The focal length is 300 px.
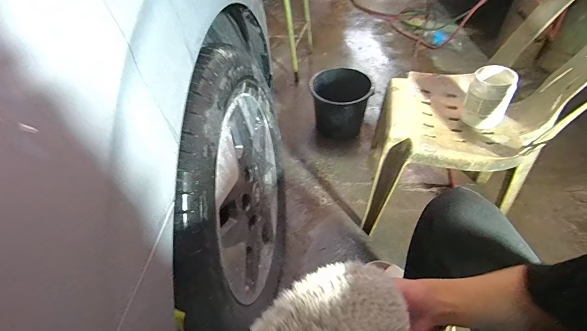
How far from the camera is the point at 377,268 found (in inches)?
11.37

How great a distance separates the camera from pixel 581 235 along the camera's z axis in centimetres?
99.6

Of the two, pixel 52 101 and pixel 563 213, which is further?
pixel 563 213

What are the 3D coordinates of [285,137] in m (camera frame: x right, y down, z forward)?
(-0.041, -0.135, 1.459)

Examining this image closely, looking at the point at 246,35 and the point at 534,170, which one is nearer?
the point at 246,35

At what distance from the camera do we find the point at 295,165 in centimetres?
129.9

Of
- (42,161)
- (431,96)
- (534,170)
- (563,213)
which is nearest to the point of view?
(42,161)

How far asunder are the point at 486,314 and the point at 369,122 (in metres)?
1.05

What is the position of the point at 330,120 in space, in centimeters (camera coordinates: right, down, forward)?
(16.0, -19.5, 131.4)

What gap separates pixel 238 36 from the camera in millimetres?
814

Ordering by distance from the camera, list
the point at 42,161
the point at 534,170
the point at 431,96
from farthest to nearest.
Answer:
the point at 534,170, the point at 431,96, the point at 42,161

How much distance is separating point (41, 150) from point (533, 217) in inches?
51.97

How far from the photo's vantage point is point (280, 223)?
3.356ft

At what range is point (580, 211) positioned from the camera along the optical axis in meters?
1.04

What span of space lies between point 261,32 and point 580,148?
135.6cm

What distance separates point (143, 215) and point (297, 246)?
0.80m

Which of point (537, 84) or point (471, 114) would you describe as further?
point (537, 84)

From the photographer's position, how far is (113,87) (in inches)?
9.58

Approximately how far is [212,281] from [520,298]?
0.41 metres

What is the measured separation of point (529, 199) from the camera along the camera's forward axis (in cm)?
105.3

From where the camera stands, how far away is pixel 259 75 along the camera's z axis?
2.567 ft

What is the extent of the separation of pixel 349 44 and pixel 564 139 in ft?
4.26

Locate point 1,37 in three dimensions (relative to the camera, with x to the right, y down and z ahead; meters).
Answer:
(-0.162, -0.071, 0.169)
